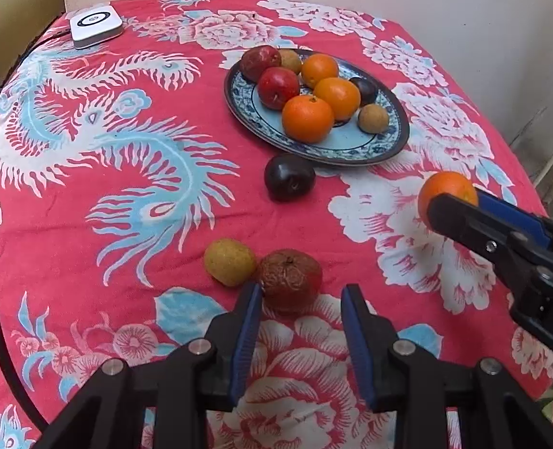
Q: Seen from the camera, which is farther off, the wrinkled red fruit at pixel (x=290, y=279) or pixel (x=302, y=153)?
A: pixel (x=302, y=153)
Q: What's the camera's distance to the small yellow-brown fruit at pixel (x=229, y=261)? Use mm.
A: 127 millimetres
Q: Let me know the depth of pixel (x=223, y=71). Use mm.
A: 228 millimetres
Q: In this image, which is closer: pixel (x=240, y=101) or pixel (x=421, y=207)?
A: pixel (x=421, y=207)
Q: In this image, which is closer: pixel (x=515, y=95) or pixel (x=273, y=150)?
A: pixel (x=273, y=150)
